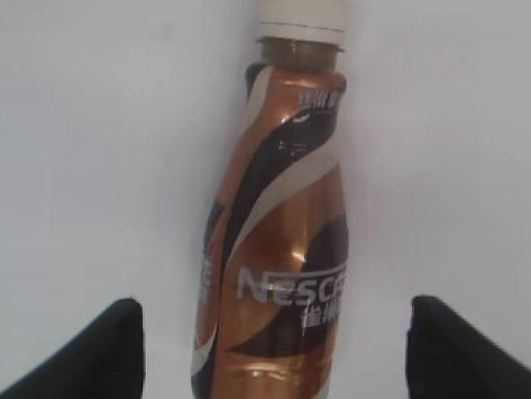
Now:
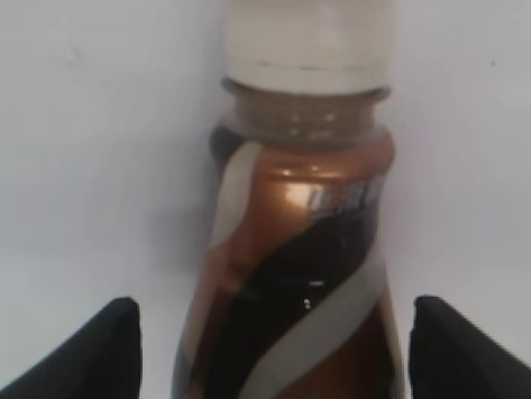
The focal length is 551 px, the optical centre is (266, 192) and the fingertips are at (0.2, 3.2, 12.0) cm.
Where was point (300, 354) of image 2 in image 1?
[289, 185]
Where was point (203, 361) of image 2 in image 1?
[232, 193]
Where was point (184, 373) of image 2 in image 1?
[218, 208]
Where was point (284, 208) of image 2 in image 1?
[285, 102]
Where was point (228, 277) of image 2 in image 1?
[251, 144]
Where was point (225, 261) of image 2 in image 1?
[249, 136]
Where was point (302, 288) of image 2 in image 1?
[292, 147]
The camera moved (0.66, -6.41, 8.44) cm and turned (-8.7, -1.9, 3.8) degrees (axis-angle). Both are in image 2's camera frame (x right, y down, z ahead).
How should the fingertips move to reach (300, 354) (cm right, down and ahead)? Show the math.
Match in image 1: (289, 185)
Lens distortion: small
With the camera's turn undone = (289, 185) rotated by (8.7, 1.9, -3.8) degrees = (304, 98)
Parallax in y = 98 − 354 = -256 px
Pixels from centre = 98 − 192 = -94 px
Depth = (focal length × move down − pixels from centre × move ahead) / parallax = (551 × (-6.41) − (-94) × 8.44) / (-256) = (-3531.91 − (-793.36)) / (-256) = -2738.55 / (-256) = 10.7 cm
Right of the camera = (x − centre x) × depth / focal length = (300 − 266) × 10.7 / 551 = 0.7 cm
Down from the camera = (y − centre y) × depth / focal length = (354 − 192) × 10.7 / 551 = 3.1 cm
Offset = (right, down, depth) − fingertips = (0.7, 3.1, 10.7) − (0.2, 3.2, 12.0) = (0.5, -0.1, -1.3) cm
Is that point where the fingertips would close? yes
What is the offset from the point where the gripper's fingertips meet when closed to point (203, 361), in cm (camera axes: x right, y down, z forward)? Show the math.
Match in image 1: (232, 193)
Lens distortion: small
With the camera's turn undone = (232, 193) rotated by (8.7, 1.9, -3.8) degrees = (247, 111)
Parallax in y = 111 − 361 = -250 px
Pixels from centre = 111 − 192 = -81 px
Depth = (focal length × move down − pixels from centre × move ahead) / parallax = (551 × (-6.41) − (-81) × 8.44) / (-250) = (-3531.91 − (-683.64)) / (-250) = -2848.27 / (-250) = 11.4 cm
Right of the camera = (x − centre x) × depth / focal length = (203 − 266) × 11.4 / 551 = -1.3 cm
Down from the camera = (y − centre y) × depth / focal length = (361 − 192) × 11.4 / 551 = 3.5 cm
Offset = (right, down, depth) − fingertips = (-1.3, 3.5, 11.4) − (0.2, 3.2, 12.0) = (-1.5, 0.3, -0.6) cm
Is that point where the fingertips would close? yes
